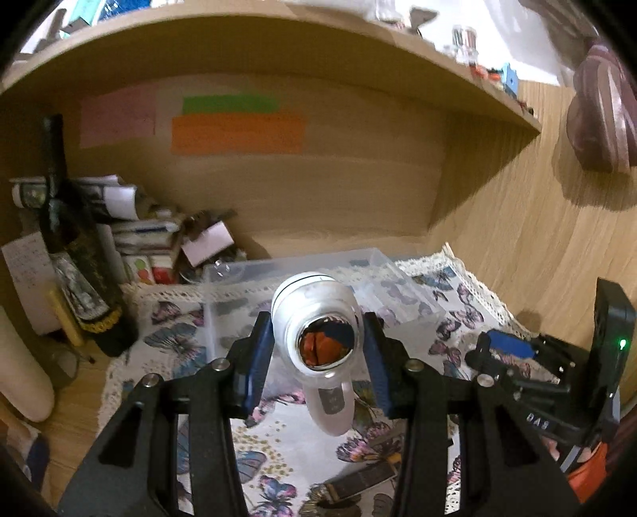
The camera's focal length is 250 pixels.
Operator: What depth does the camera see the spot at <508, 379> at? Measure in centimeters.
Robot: 12.6 centimeters, roughly.
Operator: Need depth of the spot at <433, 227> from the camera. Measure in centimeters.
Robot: The depth is 52.2 centimeters.
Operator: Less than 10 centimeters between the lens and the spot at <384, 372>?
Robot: yes
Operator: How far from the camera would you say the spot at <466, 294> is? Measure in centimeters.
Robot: Maybe 41.7 centimeters.
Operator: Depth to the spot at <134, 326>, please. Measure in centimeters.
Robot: Around 25.7 centimeters.
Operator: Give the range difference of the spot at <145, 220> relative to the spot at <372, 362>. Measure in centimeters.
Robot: Something like 16.6 centimeters.
